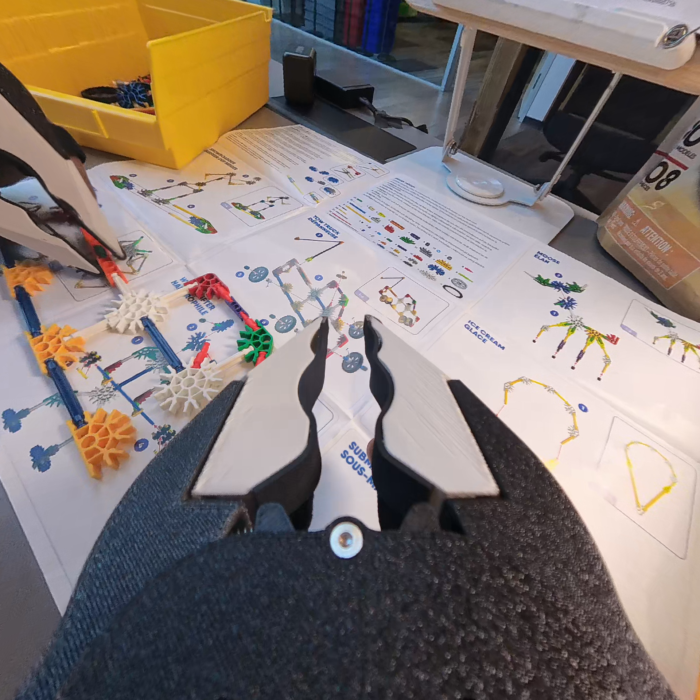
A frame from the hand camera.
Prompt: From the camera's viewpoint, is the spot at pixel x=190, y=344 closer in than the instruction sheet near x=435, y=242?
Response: yes

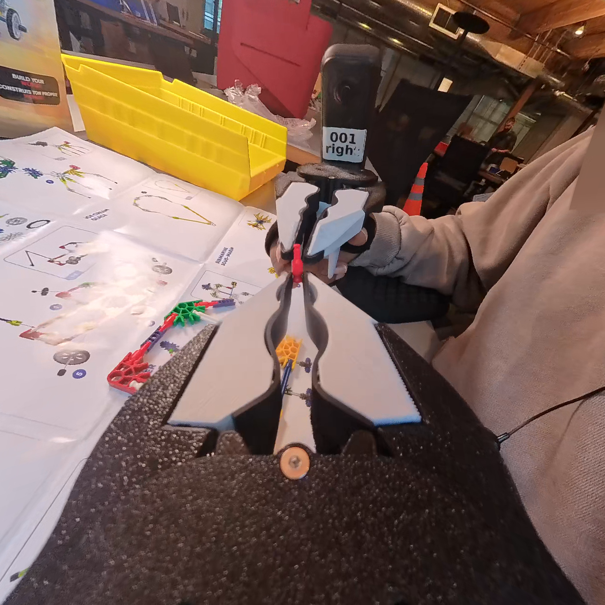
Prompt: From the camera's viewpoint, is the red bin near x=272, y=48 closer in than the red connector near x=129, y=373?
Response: no

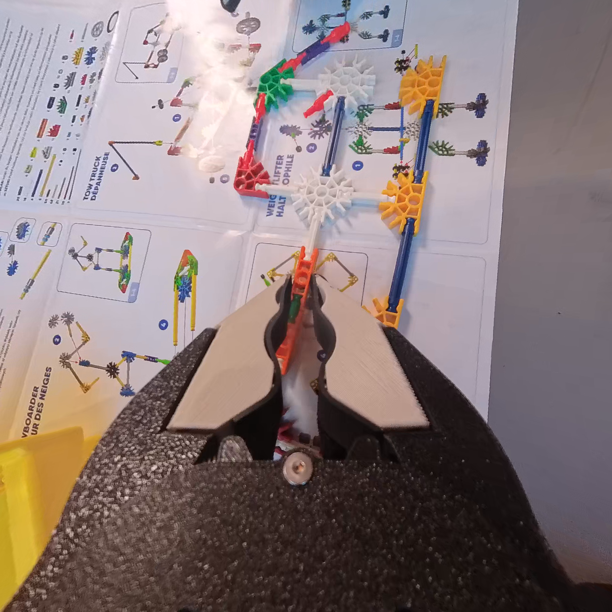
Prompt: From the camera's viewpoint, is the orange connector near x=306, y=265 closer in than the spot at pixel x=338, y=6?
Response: yes

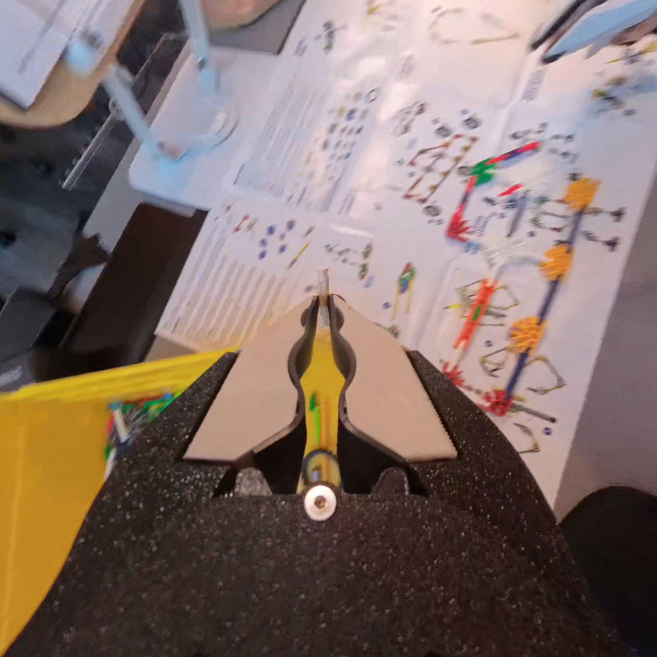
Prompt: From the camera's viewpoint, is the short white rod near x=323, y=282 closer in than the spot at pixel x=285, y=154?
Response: yes

